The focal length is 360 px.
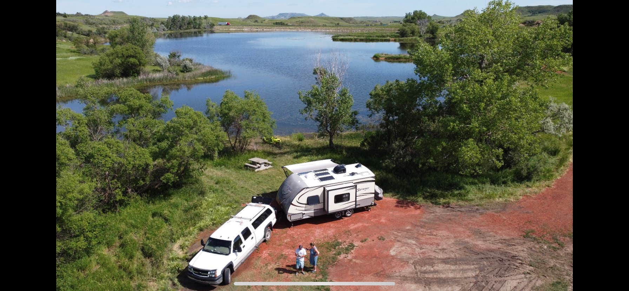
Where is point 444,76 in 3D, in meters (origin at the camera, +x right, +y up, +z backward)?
(8.28, 4.41, -23.11)

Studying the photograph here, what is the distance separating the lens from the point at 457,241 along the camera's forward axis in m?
16.5

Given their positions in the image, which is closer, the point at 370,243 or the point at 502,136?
the point at 370,243

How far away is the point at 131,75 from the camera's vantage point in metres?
62.9

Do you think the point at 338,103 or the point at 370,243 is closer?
the point at 370,243

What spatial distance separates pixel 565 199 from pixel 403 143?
32.9ft

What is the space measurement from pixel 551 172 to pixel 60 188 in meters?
26.5

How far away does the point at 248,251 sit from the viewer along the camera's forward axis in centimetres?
1508

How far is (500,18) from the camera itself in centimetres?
2398

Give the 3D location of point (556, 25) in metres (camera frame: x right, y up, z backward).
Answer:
(15.23, 7.53, -22.83)

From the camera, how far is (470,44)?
74.7ft

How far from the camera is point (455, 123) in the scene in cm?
2095

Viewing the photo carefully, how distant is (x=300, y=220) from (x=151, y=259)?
23.4 ft

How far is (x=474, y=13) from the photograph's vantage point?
2458 centimetres

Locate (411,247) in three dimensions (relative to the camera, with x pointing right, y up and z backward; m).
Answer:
(4.28, -4.50, -15.98)

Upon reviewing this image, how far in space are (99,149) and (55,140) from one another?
15494 millimetres

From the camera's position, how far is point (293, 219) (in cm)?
1781

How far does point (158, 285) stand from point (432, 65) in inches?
771

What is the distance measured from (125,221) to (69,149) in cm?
433

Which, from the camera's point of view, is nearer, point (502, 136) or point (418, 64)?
point (502, 136)

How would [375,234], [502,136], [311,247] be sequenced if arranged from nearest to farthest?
1. [311,247]
2. [375,234]
3. [502,136]

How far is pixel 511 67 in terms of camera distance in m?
22.9

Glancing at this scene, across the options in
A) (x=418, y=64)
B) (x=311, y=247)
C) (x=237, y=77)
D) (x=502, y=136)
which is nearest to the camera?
(x=311, y=247)
